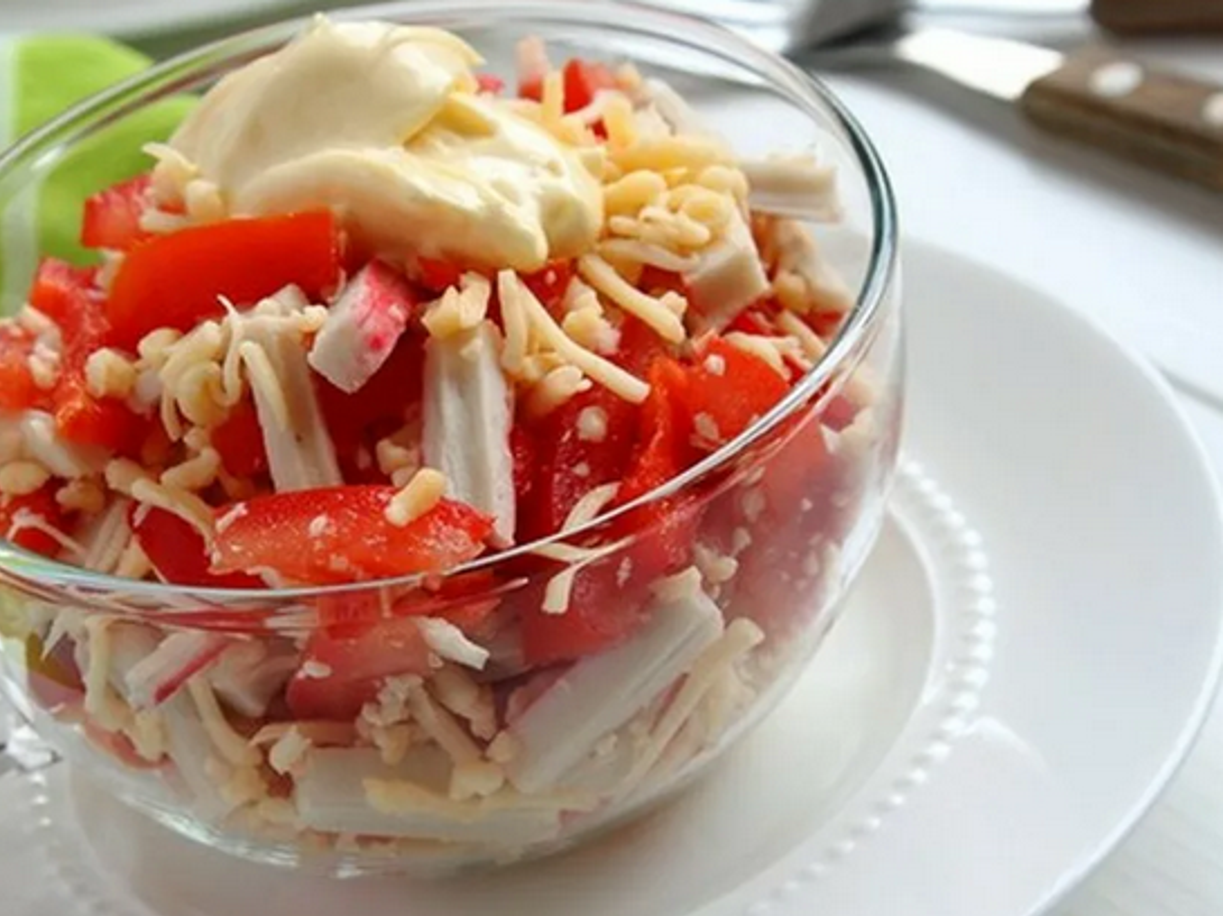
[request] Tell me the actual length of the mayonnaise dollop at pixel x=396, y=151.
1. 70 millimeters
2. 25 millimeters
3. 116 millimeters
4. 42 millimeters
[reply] 4
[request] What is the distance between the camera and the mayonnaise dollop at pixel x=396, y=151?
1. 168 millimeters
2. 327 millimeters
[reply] 2
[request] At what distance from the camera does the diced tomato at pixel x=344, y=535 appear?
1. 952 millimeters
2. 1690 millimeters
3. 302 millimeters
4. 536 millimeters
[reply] 3
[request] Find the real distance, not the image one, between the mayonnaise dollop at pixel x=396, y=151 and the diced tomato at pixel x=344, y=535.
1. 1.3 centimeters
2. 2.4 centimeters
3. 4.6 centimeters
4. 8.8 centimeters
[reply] 3
